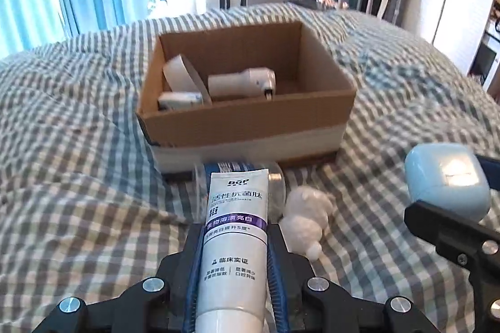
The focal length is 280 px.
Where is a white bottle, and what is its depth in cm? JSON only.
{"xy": [232, 275], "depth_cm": 8.2}
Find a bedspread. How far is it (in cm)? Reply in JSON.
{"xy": [34, 196], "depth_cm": 21.4}
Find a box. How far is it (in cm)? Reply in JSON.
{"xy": [300, 127], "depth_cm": 28.0}
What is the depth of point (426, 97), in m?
0.369
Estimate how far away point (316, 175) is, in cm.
32.9
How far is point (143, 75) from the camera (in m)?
0.470
